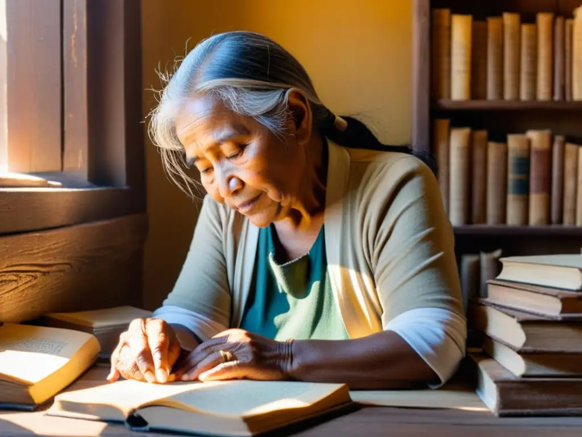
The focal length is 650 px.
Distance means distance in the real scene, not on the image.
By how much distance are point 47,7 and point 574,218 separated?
5.48 feet

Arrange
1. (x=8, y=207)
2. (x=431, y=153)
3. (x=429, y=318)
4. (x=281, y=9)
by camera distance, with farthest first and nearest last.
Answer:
(x=281, y=9), (x=431, y=153), (x=8, y=207), (x=429, y=318)

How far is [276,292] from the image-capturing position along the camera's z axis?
4.60 feet

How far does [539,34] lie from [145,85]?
1.25 metres

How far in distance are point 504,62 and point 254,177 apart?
1.17 meters

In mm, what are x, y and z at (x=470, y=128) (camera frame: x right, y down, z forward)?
(575, -288, 2090)

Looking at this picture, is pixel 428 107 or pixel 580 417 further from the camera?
pixel 428 107

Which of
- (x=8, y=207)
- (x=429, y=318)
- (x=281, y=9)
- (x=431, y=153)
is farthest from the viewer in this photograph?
(x=281, y=9)

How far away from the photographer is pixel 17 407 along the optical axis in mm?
963

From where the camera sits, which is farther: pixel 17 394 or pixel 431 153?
pixel 431 153

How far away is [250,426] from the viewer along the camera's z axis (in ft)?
2.60

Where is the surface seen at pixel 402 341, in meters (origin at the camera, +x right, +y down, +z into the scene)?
(0.18, 0.20, 1.05)

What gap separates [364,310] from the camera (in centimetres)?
128

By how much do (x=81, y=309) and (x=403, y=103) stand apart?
124cm

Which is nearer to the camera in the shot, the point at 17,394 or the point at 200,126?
the point at 17,394

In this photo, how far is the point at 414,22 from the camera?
1981 millimetres

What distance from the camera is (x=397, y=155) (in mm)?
1366

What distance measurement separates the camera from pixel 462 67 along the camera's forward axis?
1.99 m

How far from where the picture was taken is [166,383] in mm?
1049

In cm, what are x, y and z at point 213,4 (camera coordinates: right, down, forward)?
(-26, -72, 221)

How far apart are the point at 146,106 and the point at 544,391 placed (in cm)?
158

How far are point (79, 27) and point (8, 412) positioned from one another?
1.19 meters

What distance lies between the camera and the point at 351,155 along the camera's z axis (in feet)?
4.59
